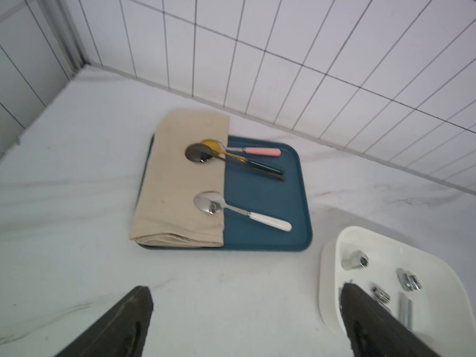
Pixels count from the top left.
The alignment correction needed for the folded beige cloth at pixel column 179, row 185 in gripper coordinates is 3.9 inches left and 3.1 inches down.
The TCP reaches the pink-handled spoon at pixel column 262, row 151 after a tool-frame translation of 2.2 inches right, 2.3 inches down and 13.6 inches forward.
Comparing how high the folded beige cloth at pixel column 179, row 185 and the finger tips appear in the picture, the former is higher.
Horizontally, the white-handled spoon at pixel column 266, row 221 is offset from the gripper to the right.
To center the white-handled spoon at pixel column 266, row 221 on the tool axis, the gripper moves 2.0 inches right and 5.3 inches down.
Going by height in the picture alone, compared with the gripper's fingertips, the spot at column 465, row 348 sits lower.
